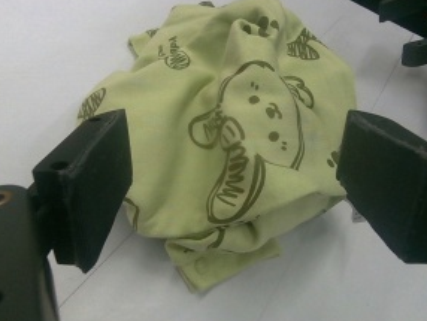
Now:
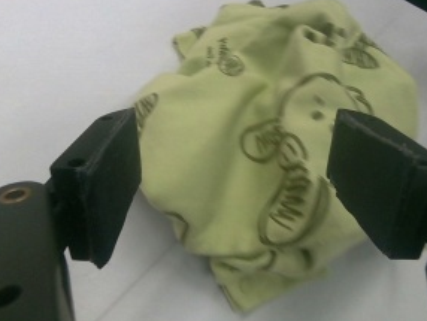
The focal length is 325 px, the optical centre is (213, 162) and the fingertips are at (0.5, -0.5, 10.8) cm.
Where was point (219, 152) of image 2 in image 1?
[168, 140]
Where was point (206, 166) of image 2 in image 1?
[154, 152]
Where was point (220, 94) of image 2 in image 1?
[167, 86]
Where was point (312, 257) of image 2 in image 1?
[256, 229]
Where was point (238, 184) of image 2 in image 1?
[187, 170]
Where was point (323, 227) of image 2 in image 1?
[260, 199]
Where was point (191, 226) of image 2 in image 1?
[142, 209]
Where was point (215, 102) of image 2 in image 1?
[162, 93]
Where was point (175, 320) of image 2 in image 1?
[134, 304]
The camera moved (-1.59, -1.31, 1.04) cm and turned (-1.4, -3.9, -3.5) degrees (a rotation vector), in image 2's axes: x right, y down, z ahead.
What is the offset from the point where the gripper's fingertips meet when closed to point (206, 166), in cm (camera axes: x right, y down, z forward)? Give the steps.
Match in image 1: (154, 152)
Lens distortion: small
With the camera's turn undone = (154, 152) rotated by (1.4, 3.9, 3.5) degrees = (177, 141)
Parallax in x = 177 - 206 = -29 px
Pixels from centre = 177 - 213 = -36 px
Depth = (focal length * move right - pixels from centre * move ahead) / parallax = (325 * (-1.59) - (-36) * 1.04) / (-29) = (-516.75 - (-37.44)) / (-29) = -479.31 / (-29) = 16.5 cm
Right of the camera = (x - centre x) * depth / focal length = (206 - 213) * 16.5 / 325 = -0.4 cm
Down from the camera = (y - centre y) * depth / focal length = (166 - 162) * 16.5 / 325 = 0.2 cm
Offset = (right, down, depth) - fingertips = (-0.4, 0.2, 16.5) - (0.5, -0.5, 10.8) = (-0.9, 0.7, 5.7) cm
Between the fingers? no
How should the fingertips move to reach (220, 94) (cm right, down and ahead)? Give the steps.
Match in image 1: (167, 86)
Lens distortion: small
With the camera's turn undone = (167, 86) rotated by (1.4, 3.9, 3.5) degrees = (194, 76)
Parallax in x = 194 - 220 = -26 px
Pixels from centre = 194 - 213 = -19 px
Depth = (focal length * move right - pixels from centre * move ahead) / parallax = (325 * (-1.59) - (-19) * 1.04) / (-26) = (-516.75 - (-19.76)) / (-26) = -496.99 / (-26) = 19.1 cm
Right of the camera = (x - centre x) * depth / focal length = (220 - 213) * 19.1 / 325 = 0.4 cm
Down from the camera = (y - centre y) * depth / focal length = (94 - 162) * 19.1 / 325 = -4.0 cm
Offset = (right, down, depth) - fingertips = (0.4, -4.0, 19.1) - (0.5, -0.5, 10.8) = (-0.1, -3.5, 8.3) cm
Between the fingers? no
